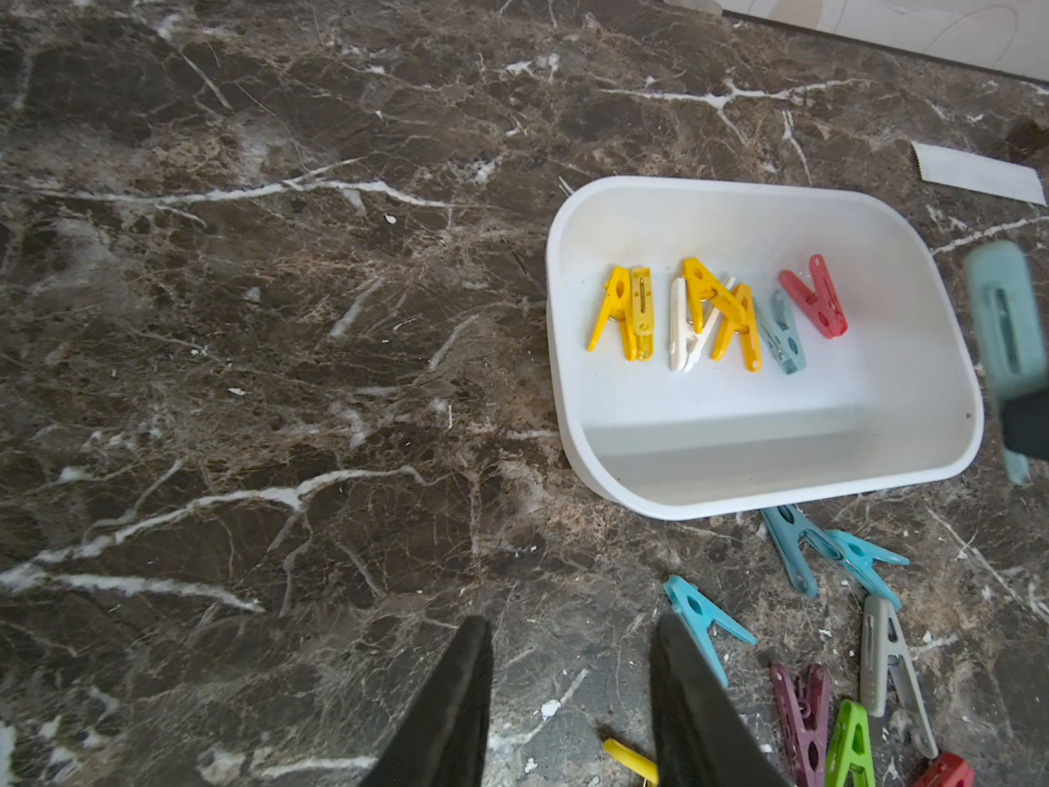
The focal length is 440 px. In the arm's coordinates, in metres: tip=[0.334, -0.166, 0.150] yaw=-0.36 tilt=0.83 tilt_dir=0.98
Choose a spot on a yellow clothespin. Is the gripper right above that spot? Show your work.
Yellow clothespin: pixel (748, 326)
Spot straight below the gripper: (502, 593)
Offset right in the picture ≈ 0.150 m
Offset up in the picture ≈ 0.148 m
Picture right, in the arm's axes = (cos(yaw), sin(yaw)) = (cos(-0.36), sin(-0.36)) = (0.936, -0.352)
Picture up, in the arm's axes = (-sin(yaw), cos(yaw)) = (0.352, 0.936)
Move = offset right × picture right + offset up × picture up = 0.150 × (0.936, -0.352) + 0.148 × (0.352, 0.936) = (0.192, 0.086) m
New position = tip + move = (0.334, -0.166) + (0.192, 0.086) = (0.526, -0.080) m
Length of the move = √(0.192² + 0.086²) = 0.210 m
Lined up (within 0.02 m)? 0.210 ≥ 0.02, so no
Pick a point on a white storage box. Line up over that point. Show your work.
White storage box: pixel (709, 441)
Spot straight below the gripper: (502, 593)
Offset right in the picture ≈ 0.122 m
Offset up in the picture ≈ 0.079 m
Picture right, in the arm's axes = (cos(yaw), sin(yaw)) = (cos(-0.36), sin(-0.36)) = (0.936, -0.352)
Picture up, in the arm's axes = (-sin(yaw), cos(yaw)) = (0.352, 0.936)
Move = offset right × picture right + offset up × picture up = 0.122 × (0.936, -0.352) + 0.079 × (0.352, 0.936) = (0.142, 0.031) m
New position = tip + move = (0.334, -0.166) + (0.142, 0.031) = (0.476, -0.135) m
Length of the move = √(0.142² + 0.031²) = 0.145 m
Lined up to begin with (within 0.02 m)? 0.145 ≥ 0.02, so no
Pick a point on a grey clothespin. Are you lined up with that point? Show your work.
Grey clothespin: pixel (884, 651)
Spot straight below the gripper: (502, 593)
Offset right in the picture ≈ 0.214 m
Offset up in the picture ≈ -0.032 m
Picture right, in the arm's axes = (cos(yaw), sin(yaw)) = (cos(-0.36), sin(-0.36)) = (0.936, -0.352)
Picture up, in the arm's axes = (-sin(yaw), cos(yaw)) = (0.352, 0.936)
Move = offset right × picture right + offset up × picture up = 0.214 × (0.936, -0.352) + (-0.032) × (0.352, 0.936) = (0.189, -0.105) m
New position = tip + move = (0.334, -0.166) + (0.189, -0.105) = (0.523, -0.271) m
Length of the move = √(0.189² + (-0.105)²) = 0.216 m
Lined up (within 0.02 m)? 0.216 ≥ 0.02, so no
